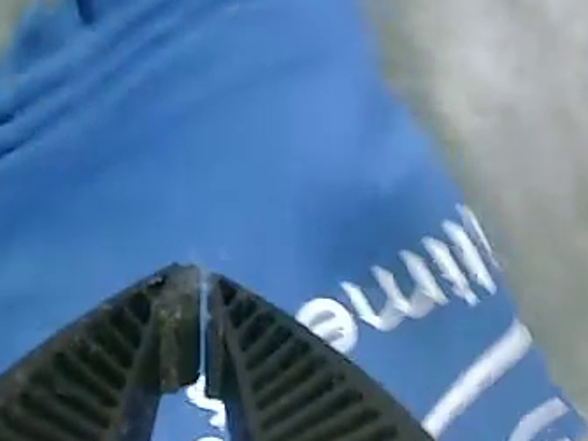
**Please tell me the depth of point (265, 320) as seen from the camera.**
Its depth is about 12.4 centimetres.

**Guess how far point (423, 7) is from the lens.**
Roughly 20.3 centimetres.

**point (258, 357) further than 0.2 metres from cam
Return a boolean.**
false

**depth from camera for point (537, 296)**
Around 22.8 centimetres.

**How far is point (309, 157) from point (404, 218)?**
I'd say 3.1 centimetres.

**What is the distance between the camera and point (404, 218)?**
It's 20.7 centimetres away.

